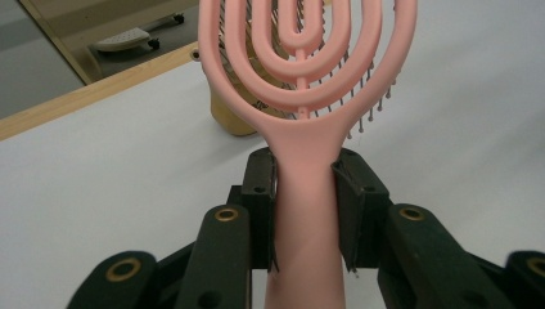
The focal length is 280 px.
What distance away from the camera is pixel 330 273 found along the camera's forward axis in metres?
0.075

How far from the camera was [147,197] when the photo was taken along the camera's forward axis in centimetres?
24.1

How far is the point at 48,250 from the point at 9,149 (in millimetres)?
170

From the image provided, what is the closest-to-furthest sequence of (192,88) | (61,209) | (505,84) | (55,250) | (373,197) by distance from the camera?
(373,197)
(55,250)
(61,209)
(505,84)
(192,88)

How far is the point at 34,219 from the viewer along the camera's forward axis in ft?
0.800

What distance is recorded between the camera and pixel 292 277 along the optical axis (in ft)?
0.246

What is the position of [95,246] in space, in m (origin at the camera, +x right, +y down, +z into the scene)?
(-0.139, 0.072, 0.218)

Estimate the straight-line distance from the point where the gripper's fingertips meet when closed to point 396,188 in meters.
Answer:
0.132

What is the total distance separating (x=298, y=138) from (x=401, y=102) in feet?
0.759

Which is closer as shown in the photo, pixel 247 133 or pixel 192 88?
pixel 247 133

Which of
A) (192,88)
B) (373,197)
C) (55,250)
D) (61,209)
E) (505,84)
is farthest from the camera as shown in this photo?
(192,88)

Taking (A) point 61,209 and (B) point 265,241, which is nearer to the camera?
(B) point 265,241

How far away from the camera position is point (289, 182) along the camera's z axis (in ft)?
0.262

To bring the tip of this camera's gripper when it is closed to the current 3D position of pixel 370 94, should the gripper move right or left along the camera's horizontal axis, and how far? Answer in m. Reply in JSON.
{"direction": "right", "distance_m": 0.017}

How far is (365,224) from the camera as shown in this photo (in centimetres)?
6.6

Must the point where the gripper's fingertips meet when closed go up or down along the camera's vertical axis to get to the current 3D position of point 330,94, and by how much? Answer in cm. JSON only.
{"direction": "up", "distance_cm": 2.4}

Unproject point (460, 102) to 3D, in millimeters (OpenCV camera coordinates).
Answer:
(177, -49, 261)

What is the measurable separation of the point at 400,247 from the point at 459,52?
33.9 centimetres

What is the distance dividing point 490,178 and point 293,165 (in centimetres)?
20.3

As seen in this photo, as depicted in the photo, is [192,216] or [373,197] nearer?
[373,197]

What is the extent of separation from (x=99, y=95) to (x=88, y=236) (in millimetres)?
248

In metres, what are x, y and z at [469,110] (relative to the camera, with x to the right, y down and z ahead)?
(0.180, -0.041, 0.253)

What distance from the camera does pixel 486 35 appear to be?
0.322 metres

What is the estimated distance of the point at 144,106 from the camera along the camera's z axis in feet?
1.086

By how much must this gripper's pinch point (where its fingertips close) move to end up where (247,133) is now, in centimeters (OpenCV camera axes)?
(-3.4, -2.8, 15.3)

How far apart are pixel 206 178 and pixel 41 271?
5.50 inches

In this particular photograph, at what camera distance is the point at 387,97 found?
278mm
